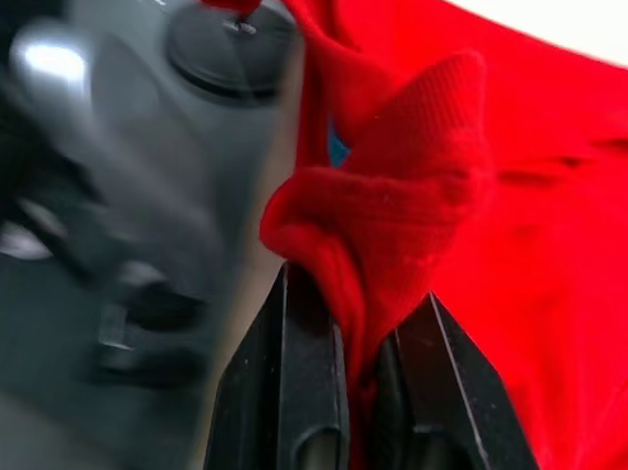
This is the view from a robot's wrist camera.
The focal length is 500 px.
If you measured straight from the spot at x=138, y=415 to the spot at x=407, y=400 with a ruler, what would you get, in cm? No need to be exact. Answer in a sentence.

Between the spot at x=138, y=415 and the spot at x=407, y=400, the distance is 83 centimeters.

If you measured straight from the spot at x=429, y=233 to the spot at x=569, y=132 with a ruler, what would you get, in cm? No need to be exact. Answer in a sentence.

Between the spot at x=429, y=233 and the spot at x=569, y=132, the distance is 19 centimeters.

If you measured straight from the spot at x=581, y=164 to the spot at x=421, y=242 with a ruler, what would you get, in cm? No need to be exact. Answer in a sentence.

Between the spot at x=581, y=164 and the spot at x=421, y=242, the distance is 19 centimeters.

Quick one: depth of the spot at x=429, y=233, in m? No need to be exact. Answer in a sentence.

The spot at x=429, y=233 has a depth from the camera of 0.06 meters.

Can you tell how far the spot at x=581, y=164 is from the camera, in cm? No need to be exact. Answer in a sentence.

From the viewpoint of this photo, the spot at x=581, y=164 is 22 centimeters away.

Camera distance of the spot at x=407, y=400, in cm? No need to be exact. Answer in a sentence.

The spot at x=407, y=400 appears at a camera distance of 6 centimeters.

